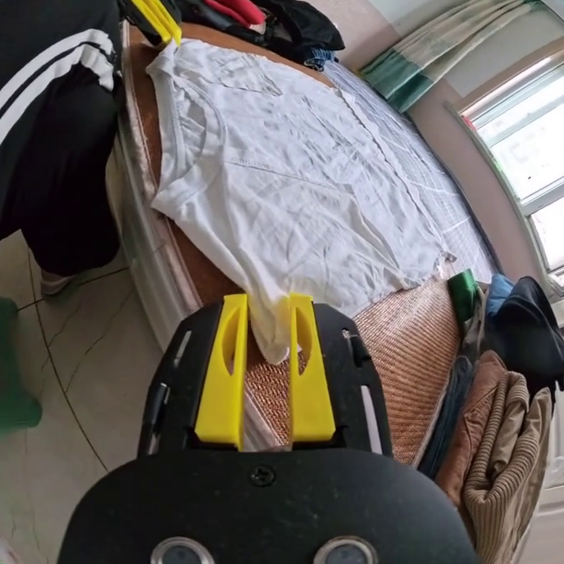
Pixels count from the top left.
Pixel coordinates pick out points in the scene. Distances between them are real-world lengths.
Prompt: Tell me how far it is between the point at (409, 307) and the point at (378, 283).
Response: Straight-line distance, the point at (409, 307) to the point at (378, 283): 112 millimetres.

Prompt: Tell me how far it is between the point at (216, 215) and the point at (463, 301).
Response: Straight-line distance, the point at (216, 215) to the point at (463, 301): 558 millimetres.

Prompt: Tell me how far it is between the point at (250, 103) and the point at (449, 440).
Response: Straight-line distance, the point at (250, 103) to the point at (449, 440): 578 millimetres.

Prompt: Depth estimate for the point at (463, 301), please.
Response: The depth at the point at (463, 301) is 447 millimetres.

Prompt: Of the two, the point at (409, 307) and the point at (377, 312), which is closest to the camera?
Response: Of the point at (409, 307) and the point at (377, 312), the camera is closer to the point at (377, 312).

